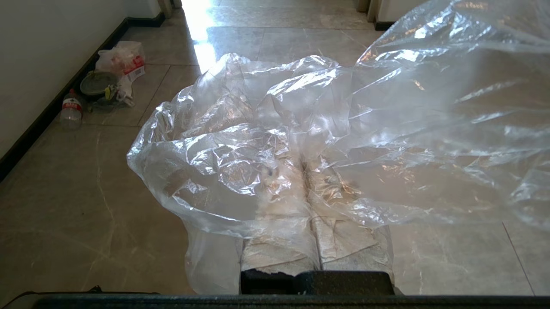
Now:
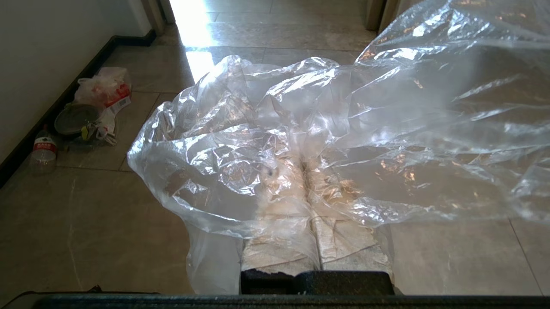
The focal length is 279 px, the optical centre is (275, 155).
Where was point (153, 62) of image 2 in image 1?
[163, 40]
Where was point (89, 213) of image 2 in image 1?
[113, 158]
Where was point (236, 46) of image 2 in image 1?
[239, 26]
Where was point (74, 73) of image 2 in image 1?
[94, 48]
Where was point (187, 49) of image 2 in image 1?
[192, 29]
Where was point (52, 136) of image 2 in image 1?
[78, 97]
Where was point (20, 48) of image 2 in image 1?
[51, 20]
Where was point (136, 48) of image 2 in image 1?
[147, 29]
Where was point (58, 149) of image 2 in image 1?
[83, 110]
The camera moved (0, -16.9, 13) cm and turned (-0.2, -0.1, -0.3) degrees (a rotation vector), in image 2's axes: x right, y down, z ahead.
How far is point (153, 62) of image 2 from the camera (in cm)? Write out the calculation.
Match in image 1: (163, 40)
Lens distortion: small
Without the rotation = (163, 40) rotated by (0.2, 0.1, 0.3) degrees = (164, 38)
Parallax in y = 38 - 62 = -24 px
Pixels from centre = 38 - 155 = -117 px
Depth = (focal length * move down - pixels from centre * move ahead) / parallax = (279 * (-16.9) - (-117) * 13) / (-24) = (-4715.1 - (-1521)) / (-24) = -3194.1 / (-24) = 133.1 cm
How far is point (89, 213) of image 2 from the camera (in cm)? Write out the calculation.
Match in image 1: (113, 158)
Lens distortion: small
Without the rotation = (113, 158) rotated by (0.2, 0.1, 0.3) degrees = (114, 156)
Parallax in y = 156 - 213 = -57 px
Pixels from centre = 156 - 155 = 1 px
Depth = (focal length * move down - pixels from centre * move ahead) / parallax = (279 * (-16.9) - 1 * 13) / (-57) = (-4715.1 - 13) / (-57) = -4728.1 / (-57) = 82.9 cm
